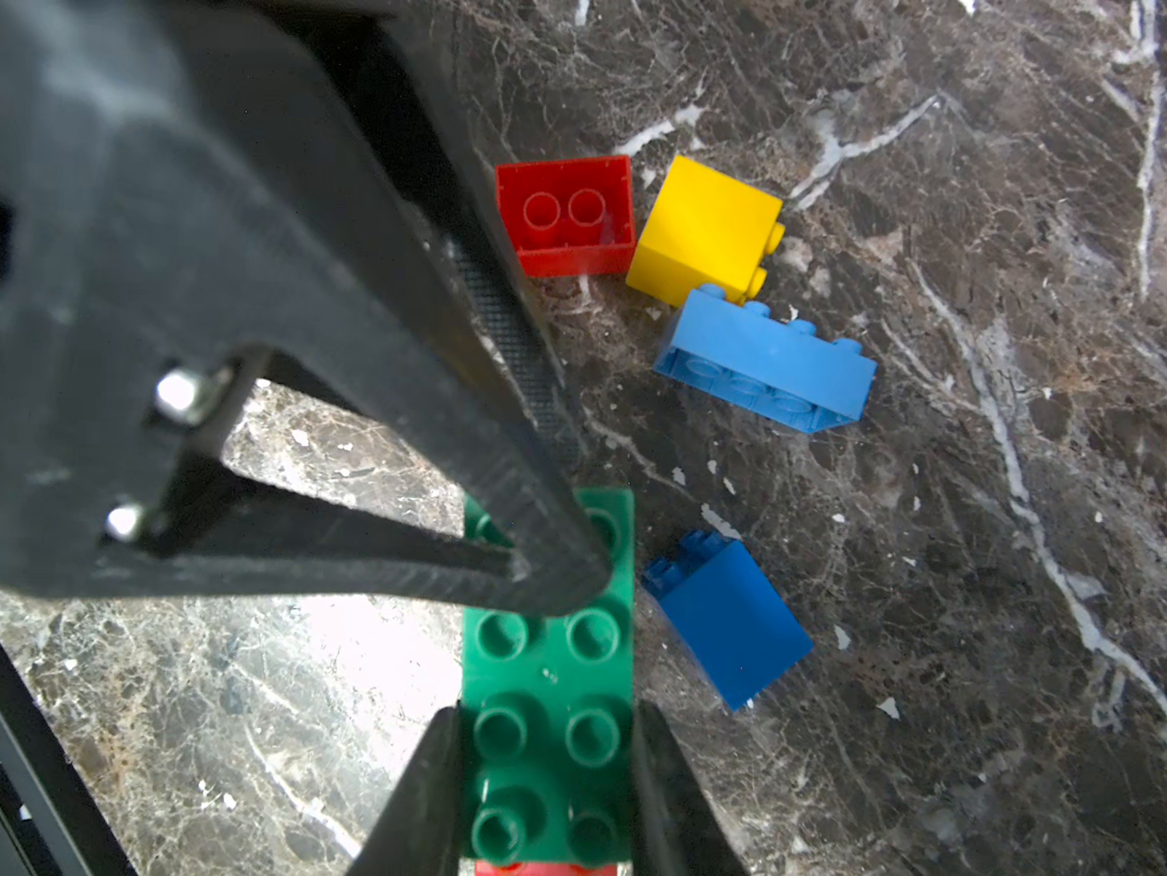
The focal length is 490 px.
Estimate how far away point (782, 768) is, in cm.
17.9
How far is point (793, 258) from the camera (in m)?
0.193
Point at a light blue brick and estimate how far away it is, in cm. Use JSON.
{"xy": [766, 366], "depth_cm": 15.8}
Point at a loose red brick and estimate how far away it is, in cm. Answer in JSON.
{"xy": [570, 216], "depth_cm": 17.4}
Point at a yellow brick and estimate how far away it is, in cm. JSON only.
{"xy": [702, 228], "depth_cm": 16.3}
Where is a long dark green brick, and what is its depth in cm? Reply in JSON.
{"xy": [550, 683], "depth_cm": 8.9}
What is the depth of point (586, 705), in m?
0.089
